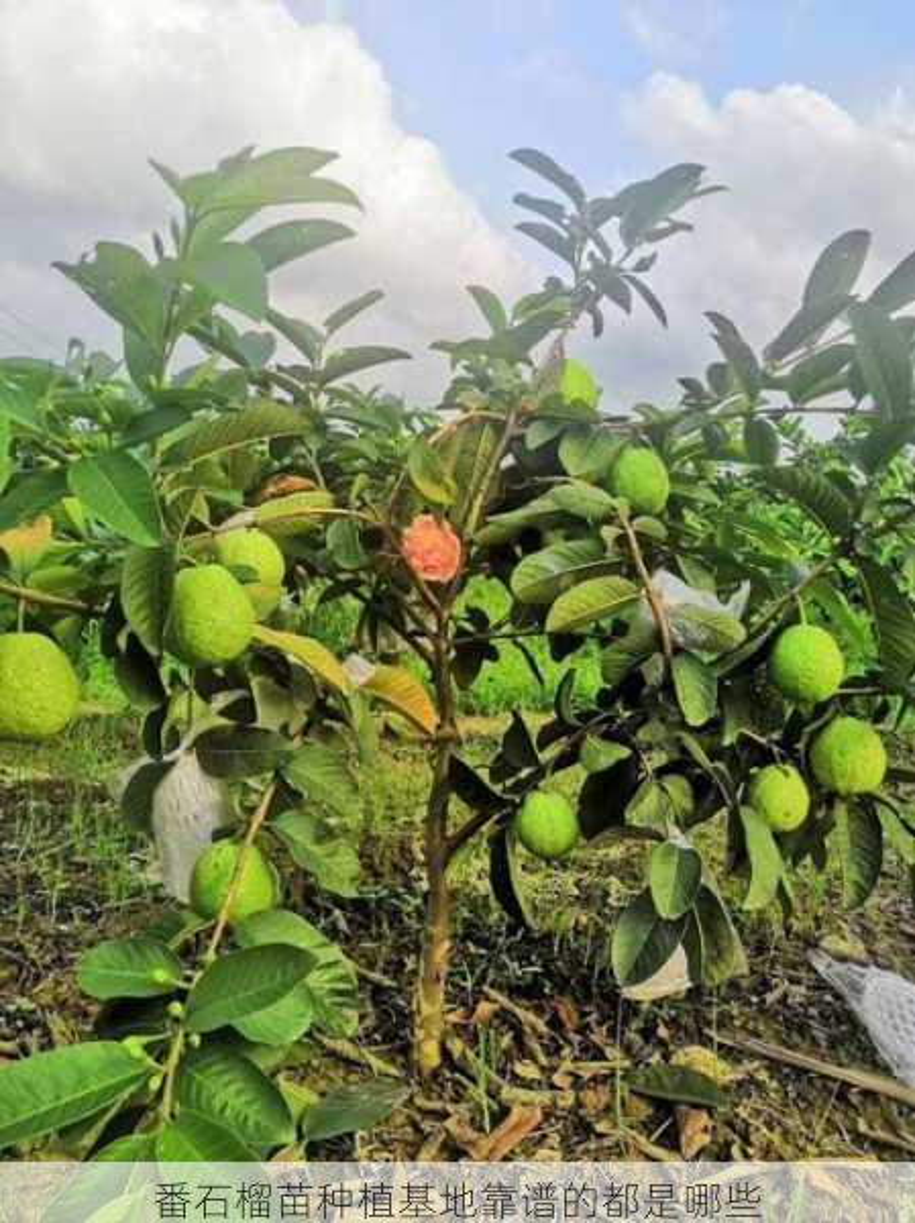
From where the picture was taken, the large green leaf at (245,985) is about 4.1 ft away.
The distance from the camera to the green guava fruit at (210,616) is 4.5 ft.
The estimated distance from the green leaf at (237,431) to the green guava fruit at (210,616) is 0.6 ft.
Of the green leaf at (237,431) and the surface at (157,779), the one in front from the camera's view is the green leaf at (237,431).
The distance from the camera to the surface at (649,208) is 6.0 ft.
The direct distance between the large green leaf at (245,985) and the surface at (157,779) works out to 1.5 ft.
